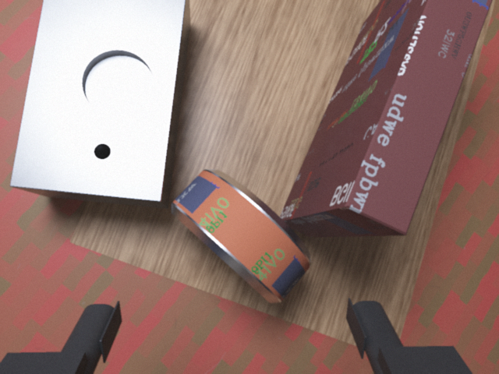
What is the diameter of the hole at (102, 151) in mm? Approx. 10 mm
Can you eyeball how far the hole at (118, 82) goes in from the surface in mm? Approx. 8 mm
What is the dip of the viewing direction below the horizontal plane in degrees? Approx. 80°
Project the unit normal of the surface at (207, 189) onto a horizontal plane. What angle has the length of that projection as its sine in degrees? Approx. 47°
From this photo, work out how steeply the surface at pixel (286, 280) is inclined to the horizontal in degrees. Approx. 49°
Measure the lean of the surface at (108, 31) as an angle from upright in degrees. Approx. 90°
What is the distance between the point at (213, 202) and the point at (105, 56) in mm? Approx. 114 mm
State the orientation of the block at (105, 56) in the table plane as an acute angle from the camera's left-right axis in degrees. Approx. 85°
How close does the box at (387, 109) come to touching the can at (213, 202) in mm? Approx. 10 mm
